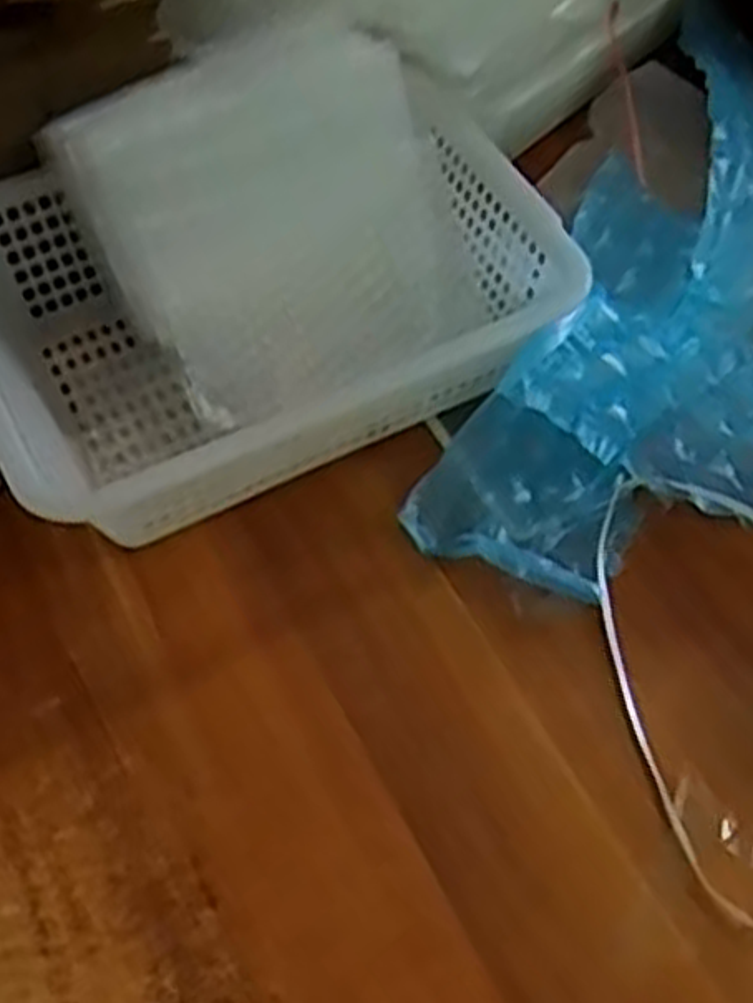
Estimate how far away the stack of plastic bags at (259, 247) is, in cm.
71.9
